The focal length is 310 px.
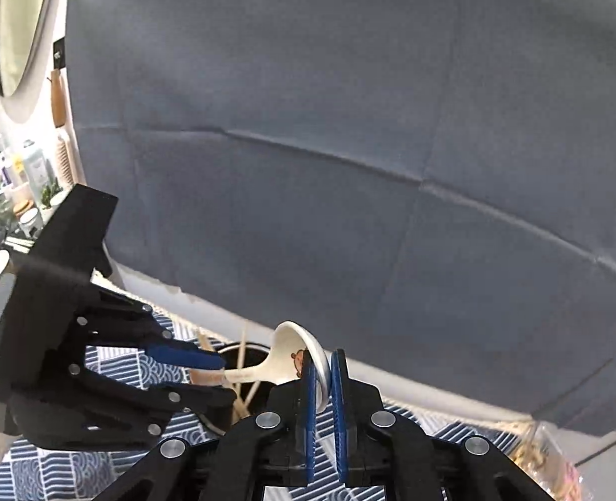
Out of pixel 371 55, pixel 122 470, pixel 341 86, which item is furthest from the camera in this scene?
pixel 122 470

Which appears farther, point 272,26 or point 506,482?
point 272,26

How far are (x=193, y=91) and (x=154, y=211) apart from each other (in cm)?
21.5

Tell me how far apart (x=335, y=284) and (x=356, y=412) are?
296 mm

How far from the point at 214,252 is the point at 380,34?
13.80 inches

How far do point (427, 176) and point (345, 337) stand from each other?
26.5 cm

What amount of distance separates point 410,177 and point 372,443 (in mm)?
242

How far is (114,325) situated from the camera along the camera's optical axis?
17.0cm

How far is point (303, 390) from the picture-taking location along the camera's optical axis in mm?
91

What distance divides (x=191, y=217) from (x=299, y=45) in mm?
272

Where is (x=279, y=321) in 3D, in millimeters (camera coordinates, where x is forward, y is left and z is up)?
(468, 44, -110)

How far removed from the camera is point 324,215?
326mm

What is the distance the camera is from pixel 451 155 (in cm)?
23.9

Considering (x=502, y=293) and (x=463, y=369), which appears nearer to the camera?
(x=502, y=293)

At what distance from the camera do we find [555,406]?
0.336 meters

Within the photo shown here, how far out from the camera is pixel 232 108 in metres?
0.295

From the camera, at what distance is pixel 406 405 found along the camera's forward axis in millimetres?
407

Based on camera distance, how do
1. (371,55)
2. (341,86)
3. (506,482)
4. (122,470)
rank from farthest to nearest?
(122,470), (341,86), (371,55), (506,482)

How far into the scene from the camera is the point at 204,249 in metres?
0.441

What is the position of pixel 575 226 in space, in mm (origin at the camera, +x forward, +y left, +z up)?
(212, -255, 31)

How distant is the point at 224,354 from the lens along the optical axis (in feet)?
0.941

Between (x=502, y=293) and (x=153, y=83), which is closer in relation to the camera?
(x=502, y=293)

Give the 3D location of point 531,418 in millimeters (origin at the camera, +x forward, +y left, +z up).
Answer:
(369, -393, -280)
